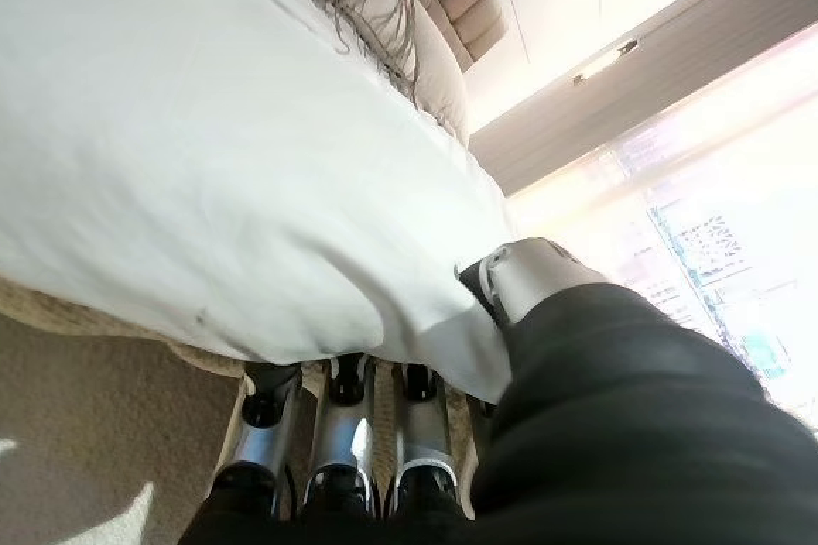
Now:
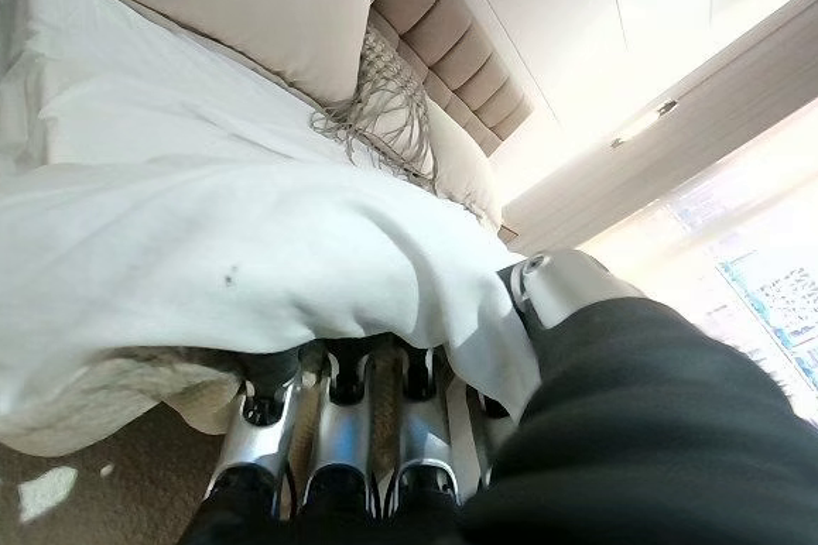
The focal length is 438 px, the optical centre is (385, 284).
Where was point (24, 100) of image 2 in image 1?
out of view
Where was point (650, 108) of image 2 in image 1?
[613, 46]
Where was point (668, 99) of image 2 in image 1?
[631, 39]
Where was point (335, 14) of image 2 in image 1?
out of view
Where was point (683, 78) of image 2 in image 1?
[647, 18]
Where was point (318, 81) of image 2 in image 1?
out of view
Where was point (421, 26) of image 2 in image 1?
out of view
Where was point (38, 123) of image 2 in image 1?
out of view
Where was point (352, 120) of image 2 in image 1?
out of view
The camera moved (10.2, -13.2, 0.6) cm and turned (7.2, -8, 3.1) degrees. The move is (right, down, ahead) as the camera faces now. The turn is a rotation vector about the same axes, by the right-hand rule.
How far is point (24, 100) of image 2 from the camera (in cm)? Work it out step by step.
Same point in image 1: out of view, so can't triangulate
Depth by eye ≈ 53.2 cm
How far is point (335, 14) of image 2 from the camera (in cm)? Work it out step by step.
Same point in image 1: out of view, so can't triangulate
Depth by eye ≈ 108.1 cm
